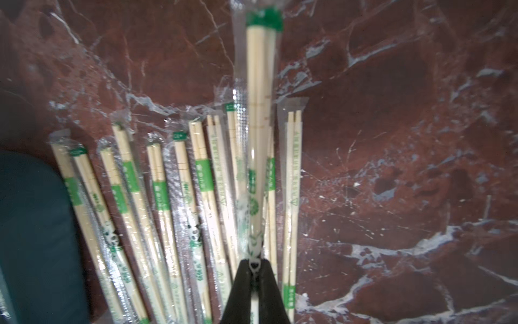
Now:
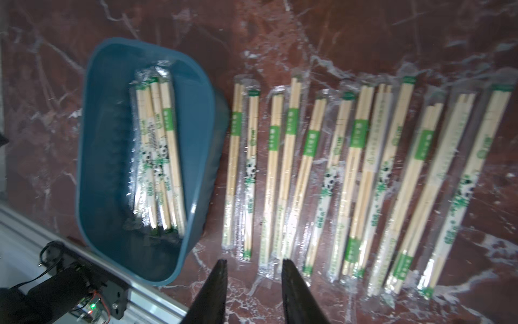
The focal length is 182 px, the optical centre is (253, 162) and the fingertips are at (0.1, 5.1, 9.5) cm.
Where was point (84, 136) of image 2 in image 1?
out of view
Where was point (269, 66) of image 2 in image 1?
[84, 114]
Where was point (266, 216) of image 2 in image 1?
[145, 281]
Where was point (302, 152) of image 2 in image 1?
[156, 206]
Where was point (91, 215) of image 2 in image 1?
out of view
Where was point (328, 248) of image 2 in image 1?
[219, 296]
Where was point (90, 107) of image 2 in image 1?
out of view
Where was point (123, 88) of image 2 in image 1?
out of view
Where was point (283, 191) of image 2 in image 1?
[152, 252]
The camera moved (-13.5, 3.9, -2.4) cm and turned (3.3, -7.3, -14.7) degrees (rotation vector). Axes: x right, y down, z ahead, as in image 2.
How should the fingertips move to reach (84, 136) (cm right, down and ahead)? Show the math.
Match in image 1: out of view, so can't triangulate
Depth by eye ≈ 21.4 cm
Right of the camera ≈ -19.9 cm
Down from the camera ≈ -2.9 cm
From the fingertips = (right, down, depth) − fingertips = (-19.9, -2.9, 21.4) − (0.1, 5.1, 9.5) = (-20.0, -8.0, 11.9) cm
Between the fingers? no
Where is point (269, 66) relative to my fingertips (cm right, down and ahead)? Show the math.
Match in image 1: (84, 114)
Lens distortion: small
Without the rotation = (84, 114) rotated by (-3.3, 7.3, 14.7) degrees = (139, 95)
Shift in x = 139 − 269 = -130 px
Pixels from centre = 139 − 253 = -114 px
Depth = (focal length × move right − pixels from centre × move ahead) / shift = (182 × (-13.5) − (-114) × (-2.4)) / (-130) = (-2457 − 273.6) / (-130) = -2730.6 / (-130) = 21.0 cm
Right of the camera ≈ 1.9 cm
Down from the camera ≈ -10.4 cm
From the fingertips = (right, down, depth) − fingertips = (1.9, -10.4, 21.0) − (0.1, 5.1, 9.5) = (1.8, -15.5, 11.5) cm
Between the fingers? no
